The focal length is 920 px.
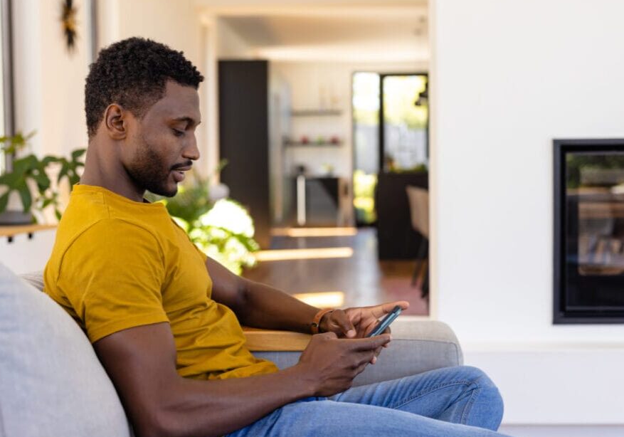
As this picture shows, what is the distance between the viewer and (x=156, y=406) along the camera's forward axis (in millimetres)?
1341

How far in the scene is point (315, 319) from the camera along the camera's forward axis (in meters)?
1.95

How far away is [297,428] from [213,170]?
342 inches

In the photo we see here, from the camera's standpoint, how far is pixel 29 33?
500cm

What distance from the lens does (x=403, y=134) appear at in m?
14.2

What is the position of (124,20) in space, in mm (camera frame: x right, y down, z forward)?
(-1355, -1424, 6606)

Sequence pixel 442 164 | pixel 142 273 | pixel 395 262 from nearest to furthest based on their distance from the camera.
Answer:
pixel 142 273 → pixel 442 164 → pixel 395 262

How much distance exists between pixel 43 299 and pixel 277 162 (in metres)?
10.4

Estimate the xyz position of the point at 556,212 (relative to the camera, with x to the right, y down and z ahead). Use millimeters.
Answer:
(842, -21, 3164)

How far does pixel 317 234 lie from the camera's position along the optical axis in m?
12.6

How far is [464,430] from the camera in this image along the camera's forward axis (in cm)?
143

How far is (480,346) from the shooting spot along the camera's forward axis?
10.3 ft

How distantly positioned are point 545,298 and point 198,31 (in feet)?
22.5

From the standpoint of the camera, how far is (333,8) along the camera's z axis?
29.2 feet

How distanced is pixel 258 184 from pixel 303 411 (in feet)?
29.5

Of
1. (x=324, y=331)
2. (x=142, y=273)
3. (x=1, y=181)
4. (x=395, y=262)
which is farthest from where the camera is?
(x=395, y=262)

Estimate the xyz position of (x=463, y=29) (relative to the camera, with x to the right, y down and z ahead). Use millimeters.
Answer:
(521, -649, 3162)

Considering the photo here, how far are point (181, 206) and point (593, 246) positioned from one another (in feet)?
12.0

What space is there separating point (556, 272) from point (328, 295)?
11.0ft

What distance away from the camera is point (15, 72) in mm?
5025

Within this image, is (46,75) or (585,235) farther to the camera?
(46,75)

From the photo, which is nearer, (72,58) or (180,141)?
(180,141)

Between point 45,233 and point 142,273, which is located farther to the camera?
point 45,233
